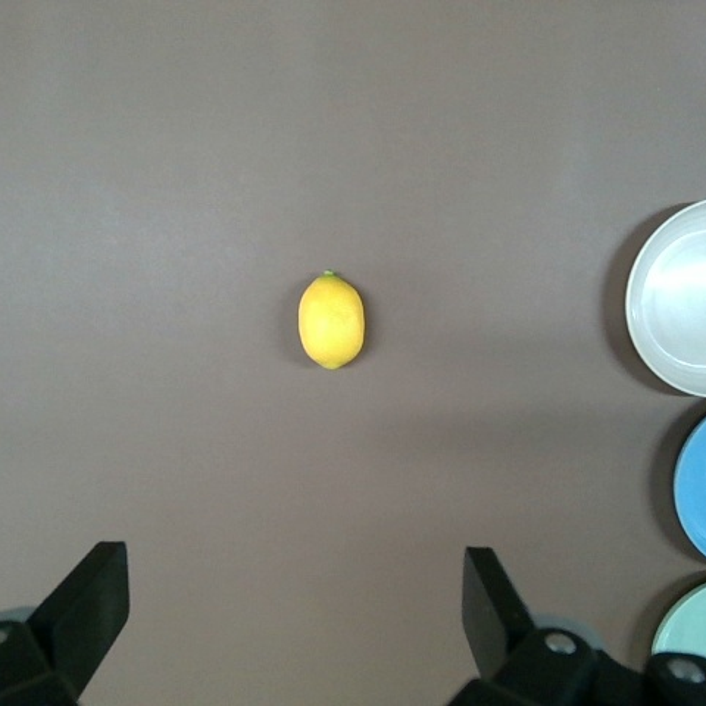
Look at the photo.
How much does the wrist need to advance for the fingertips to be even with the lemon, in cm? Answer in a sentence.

I'd say 36.4 cm.

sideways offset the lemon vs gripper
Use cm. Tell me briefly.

0.7 cm right, more or less.

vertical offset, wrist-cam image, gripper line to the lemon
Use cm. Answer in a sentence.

The lemon is 7.7 cm up.

